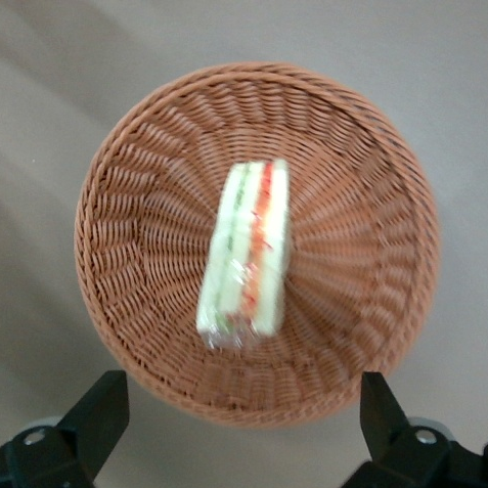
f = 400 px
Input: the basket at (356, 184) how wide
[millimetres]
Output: Looks like 290 millimetres.
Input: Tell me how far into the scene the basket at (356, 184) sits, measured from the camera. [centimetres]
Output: 33.9 centimetres.
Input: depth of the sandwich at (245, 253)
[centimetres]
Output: The depth is 27.4 centimetres.
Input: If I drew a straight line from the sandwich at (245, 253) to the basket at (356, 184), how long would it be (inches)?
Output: The distance is about 5.0 inches.
